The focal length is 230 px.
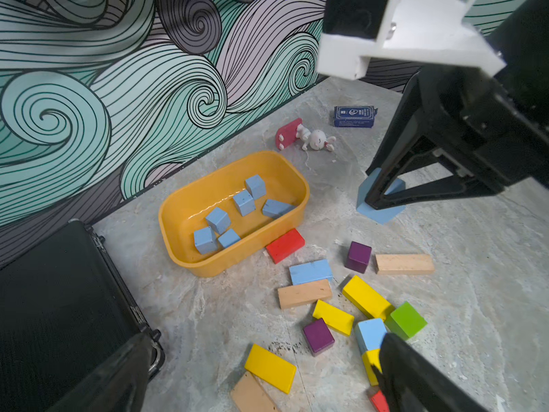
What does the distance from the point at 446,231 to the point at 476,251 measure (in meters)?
0.044

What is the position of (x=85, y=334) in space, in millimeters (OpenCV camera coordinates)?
(-238, 151, 277)

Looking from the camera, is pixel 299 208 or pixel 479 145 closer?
pixel 479 145

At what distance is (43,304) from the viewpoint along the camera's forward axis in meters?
0.306

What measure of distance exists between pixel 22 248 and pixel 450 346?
0.750m

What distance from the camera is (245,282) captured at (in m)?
0.369

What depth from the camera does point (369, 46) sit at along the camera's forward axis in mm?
121

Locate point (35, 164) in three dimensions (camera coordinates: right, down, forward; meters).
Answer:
(-0.436, -0.071, 0.401)

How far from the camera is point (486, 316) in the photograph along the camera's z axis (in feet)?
1.013

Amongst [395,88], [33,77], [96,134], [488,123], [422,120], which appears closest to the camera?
[488,123]

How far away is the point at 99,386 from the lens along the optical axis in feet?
0.207

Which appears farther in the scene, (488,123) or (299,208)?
(299,208)

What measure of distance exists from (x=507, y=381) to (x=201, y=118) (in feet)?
2.195

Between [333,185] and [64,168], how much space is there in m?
0.532

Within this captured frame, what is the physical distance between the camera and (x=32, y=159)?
15.54 inches

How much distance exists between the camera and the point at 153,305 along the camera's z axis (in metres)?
0.358

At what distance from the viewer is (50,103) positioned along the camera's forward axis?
1.244 ft
